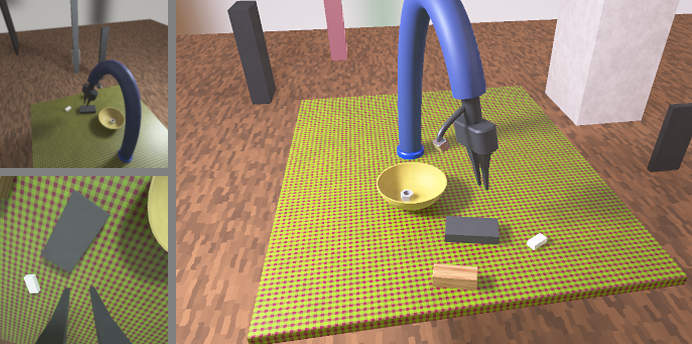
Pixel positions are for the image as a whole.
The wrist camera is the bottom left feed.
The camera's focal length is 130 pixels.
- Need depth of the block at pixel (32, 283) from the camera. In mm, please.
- Around 294 millimetres.
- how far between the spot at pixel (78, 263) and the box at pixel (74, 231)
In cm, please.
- Roughly 8.2 centimetres.
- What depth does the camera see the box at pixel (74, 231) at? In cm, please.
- Roughly 22.1 centimetres.
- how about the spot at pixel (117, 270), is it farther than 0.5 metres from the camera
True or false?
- false
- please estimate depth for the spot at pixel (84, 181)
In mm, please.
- Maybe 212 millimetres.
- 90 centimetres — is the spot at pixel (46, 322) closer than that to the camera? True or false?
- true
